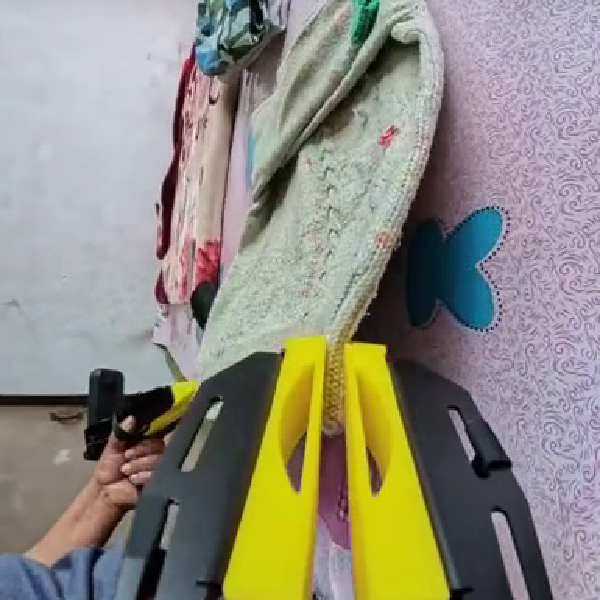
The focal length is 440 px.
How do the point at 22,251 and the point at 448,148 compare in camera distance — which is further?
the point at 22,251

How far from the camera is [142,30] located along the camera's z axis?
7.435ft

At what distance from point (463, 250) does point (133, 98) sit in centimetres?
250.5

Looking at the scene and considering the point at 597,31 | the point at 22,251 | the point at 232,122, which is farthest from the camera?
the point at 22,251

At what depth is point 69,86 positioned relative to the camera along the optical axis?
83.55 inches

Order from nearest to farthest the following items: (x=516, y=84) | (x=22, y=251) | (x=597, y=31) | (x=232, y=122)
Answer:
(x=597, y=31)
(x=516, y=84)
(x=232, y=122)
(x=22, y=251)

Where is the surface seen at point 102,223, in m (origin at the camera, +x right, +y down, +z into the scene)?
(-1.069, -0.421, 2.233)

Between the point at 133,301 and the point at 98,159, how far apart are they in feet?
2.630

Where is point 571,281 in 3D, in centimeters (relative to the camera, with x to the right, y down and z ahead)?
(15.6, -1.3, 22.4)

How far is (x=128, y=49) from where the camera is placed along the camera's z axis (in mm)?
2246

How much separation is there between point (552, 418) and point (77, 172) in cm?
249.3

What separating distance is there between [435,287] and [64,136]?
8.016 feet

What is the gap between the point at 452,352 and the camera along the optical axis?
0.315 metres

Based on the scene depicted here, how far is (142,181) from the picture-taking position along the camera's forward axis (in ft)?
7.616

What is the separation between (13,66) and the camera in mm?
1974

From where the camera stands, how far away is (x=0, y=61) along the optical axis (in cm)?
194.0

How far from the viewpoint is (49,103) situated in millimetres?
2082

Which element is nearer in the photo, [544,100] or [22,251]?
[544,100]

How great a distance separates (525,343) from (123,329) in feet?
7.653

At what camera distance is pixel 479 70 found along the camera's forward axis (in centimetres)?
29.8

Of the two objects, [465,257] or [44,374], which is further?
[44,374]

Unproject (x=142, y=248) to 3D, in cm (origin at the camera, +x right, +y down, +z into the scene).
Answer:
(-86.4, -28.9, 232.7)

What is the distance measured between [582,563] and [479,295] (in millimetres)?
187
